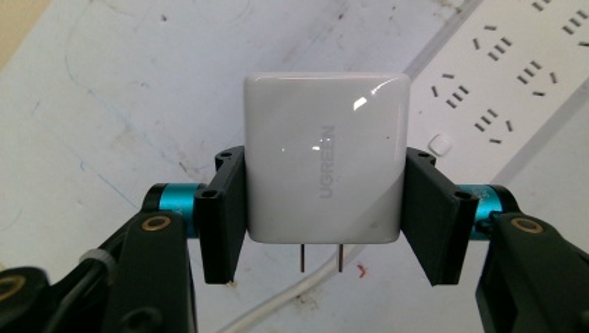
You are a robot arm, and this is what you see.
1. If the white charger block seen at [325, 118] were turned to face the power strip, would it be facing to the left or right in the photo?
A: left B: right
B
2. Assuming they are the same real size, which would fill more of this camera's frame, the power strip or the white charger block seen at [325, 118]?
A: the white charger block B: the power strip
A
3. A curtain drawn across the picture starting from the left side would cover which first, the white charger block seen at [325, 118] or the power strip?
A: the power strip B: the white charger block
B
